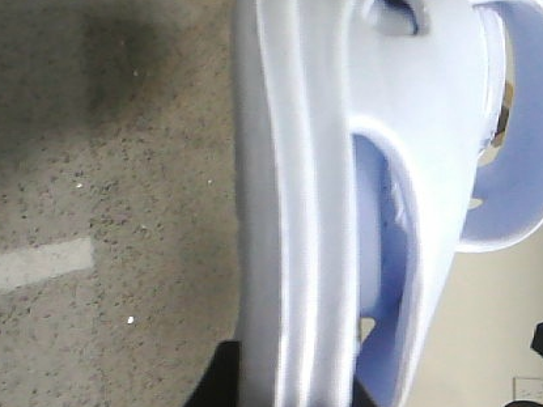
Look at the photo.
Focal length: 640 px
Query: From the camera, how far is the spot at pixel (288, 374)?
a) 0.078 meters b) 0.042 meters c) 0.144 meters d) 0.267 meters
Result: a
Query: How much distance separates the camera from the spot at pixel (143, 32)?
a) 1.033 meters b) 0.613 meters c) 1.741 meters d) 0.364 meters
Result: d
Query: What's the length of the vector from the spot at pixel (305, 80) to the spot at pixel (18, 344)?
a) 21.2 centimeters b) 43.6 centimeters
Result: a
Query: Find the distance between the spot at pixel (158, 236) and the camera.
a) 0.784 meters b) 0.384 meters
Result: b
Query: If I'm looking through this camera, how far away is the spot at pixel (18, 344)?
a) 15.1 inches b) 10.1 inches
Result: b
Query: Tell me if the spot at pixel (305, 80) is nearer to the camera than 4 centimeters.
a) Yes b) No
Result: b
